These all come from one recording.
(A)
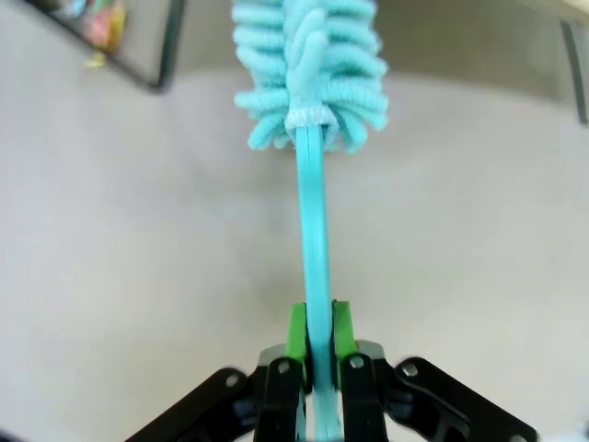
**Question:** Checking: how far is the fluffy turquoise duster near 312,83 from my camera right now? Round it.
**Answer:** Looks like 11cm.

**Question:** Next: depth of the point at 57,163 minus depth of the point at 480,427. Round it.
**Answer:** It's 17cm farther away.

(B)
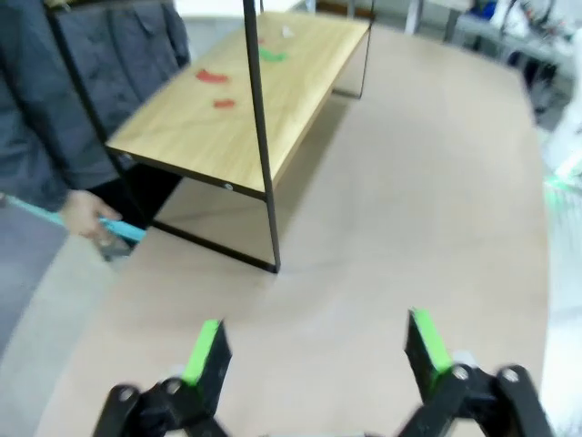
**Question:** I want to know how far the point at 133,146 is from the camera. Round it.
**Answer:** I'd say 32cm.

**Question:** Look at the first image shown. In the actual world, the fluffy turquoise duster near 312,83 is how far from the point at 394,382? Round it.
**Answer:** My estimate is 10cm.

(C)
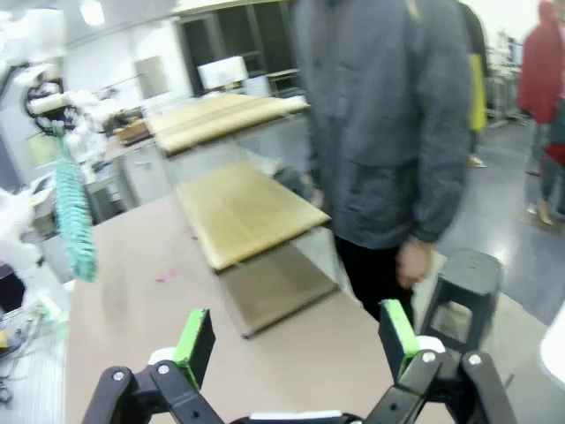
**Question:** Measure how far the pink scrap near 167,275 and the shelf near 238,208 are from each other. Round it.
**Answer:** Estimated: 29cm.

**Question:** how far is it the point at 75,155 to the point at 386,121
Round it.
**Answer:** Looks like 220cm.

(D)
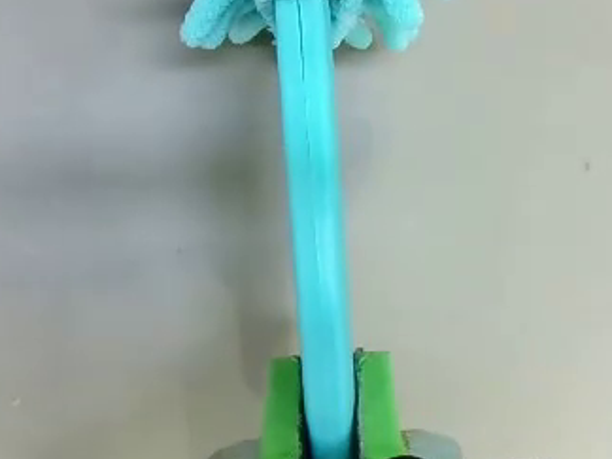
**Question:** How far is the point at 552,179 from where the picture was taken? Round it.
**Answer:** Roughly 22cm from the viewpoint.

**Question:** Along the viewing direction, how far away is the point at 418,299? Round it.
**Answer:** About 21cm.

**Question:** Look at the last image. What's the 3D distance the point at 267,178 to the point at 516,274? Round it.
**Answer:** Best guess: 9cm.

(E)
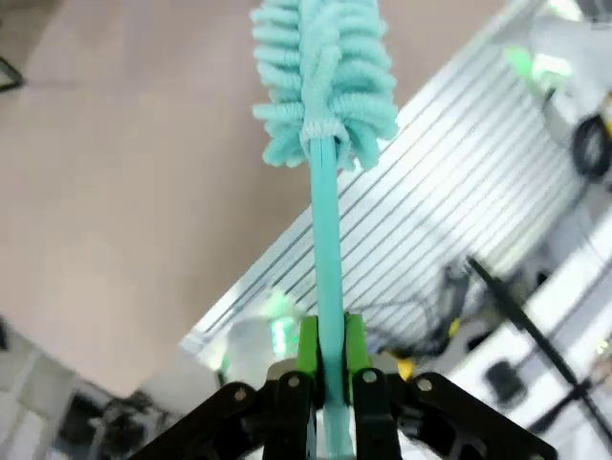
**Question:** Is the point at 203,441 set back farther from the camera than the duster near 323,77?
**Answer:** No.

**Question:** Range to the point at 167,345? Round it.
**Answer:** It's about 50cm away.

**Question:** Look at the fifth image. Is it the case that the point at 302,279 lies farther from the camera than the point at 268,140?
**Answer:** Yes.

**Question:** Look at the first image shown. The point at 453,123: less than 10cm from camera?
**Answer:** No.

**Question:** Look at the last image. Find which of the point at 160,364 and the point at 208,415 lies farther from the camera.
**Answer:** The point at 160,364 is further.

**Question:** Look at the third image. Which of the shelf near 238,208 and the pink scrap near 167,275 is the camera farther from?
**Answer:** I'd go with the pink scrap.

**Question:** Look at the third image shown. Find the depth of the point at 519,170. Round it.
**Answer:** Its depth is about 232cm.

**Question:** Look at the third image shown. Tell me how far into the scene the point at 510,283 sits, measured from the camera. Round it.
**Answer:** Estimated at 138cm.

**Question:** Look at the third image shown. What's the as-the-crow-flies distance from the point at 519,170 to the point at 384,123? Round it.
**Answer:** About 268cm apart.

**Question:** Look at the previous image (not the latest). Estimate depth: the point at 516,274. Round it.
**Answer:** Looks like 22cm.

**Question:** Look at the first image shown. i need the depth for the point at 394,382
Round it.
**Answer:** Close to 9cm.

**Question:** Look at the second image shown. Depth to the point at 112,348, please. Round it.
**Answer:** I'd estimate 35cm.

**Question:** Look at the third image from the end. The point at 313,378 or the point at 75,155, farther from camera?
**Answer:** Farther: the point at 75,155

